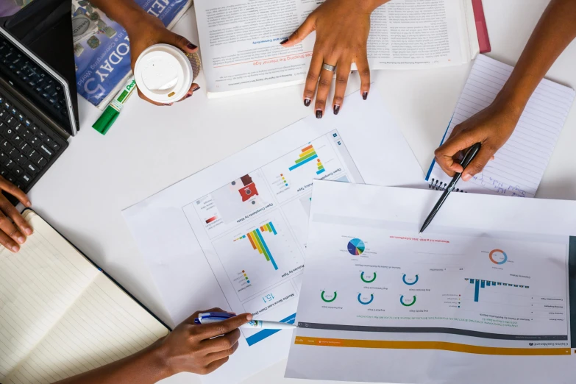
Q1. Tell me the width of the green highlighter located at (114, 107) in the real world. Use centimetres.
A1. roughly 1.8 cm

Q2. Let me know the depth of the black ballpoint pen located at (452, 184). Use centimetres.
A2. roughly 80.6 cm

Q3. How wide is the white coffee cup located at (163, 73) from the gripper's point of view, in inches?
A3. roughly 3.1 in

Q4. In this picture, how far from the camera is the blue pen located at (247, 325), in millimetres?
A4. roughly 799 mm

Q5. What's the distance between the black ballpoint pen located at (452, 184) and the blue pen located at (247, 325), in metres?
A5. roughly 0.337 m

